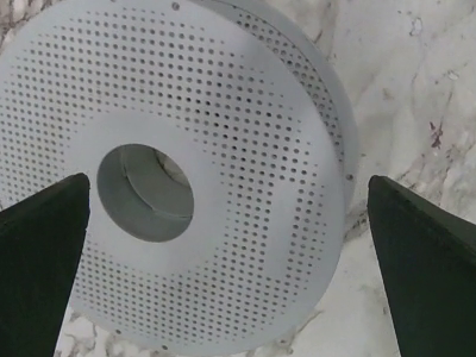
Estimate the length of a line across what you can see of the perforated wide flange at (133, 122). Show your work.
Actual size ~ 19.2 cm
Endpoints: (49, 8), (287, 330)
Size in pixels = sqrt((287 - 49)**2 + (330 - 8)**2) = 400 px
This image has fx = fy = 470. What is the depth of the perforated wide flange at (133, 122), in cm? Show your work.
Depth = focal length * actual size / size in pixels = 470 * 19.2 / 400 = 22.6 cm
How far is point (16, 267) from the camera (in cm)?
10.1
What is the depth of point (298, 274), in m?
0.22
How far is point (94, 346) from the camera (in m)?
0.38
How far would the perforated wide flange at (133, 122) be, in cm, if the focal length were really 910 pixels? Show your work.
Depth = focal length * actual size / size in pixels = 910 * 19.2 / 400 = 43.7 cm
